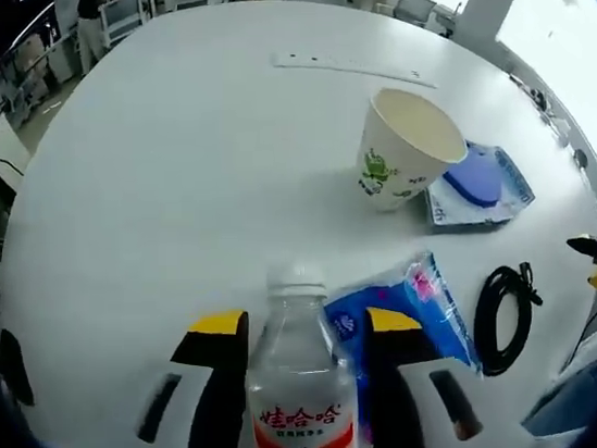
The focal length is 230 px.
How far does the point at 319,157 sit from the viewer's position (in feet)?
0.665

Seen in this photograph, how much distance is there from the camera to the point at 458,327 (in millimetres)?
140

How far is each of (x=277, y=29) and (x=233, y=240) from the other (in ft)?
1.480

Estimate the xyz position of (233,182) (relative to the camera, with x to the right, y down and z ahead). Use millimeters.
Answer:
(-54, -34, 183)

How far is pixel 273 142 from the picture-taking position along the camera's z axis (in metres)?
0.205

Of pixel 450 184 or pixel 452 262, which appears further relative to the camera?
pixel 450 184

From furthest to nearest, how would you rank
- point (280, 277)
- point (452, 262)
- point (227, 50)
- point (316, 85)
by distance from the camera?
point (227, 50) → point (316, 85) → point (452, 262) → point (280, 277)

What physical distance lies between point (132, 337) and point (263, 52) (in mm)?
400

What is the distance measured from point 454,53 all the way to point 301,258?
34.58 inches

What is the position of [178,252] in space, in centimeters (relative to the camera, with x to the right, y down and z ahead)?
(-8.9, 2.2, 15.4)

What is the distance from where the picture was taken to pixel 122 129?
0.656 feet

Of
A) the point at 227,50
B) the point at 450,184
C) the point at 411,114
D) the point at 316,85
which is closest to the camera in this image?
the point at 411,114

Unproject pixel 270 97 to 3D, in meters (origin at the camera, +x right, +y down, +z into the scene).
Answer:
(-0.034, -0.146, 0.236)

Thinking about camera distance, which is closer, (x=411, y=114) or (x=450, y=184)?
(x=411, y=114)

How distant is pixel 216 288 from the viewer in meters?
0.147

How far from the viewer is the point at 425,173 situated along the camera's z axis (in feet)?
0.411

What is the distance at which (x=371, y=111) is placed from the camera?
0.398 feet

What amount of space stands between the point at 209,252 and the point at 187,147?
110 mm

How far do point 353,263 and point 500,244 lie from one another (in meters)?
0.190

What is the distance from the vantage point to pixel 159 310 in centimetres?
13.4

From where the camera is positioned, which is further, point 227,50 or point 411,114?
point 227,50

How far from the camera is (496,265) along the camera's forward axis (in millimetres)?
173

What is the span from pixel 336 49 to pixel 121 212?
41.0 cm
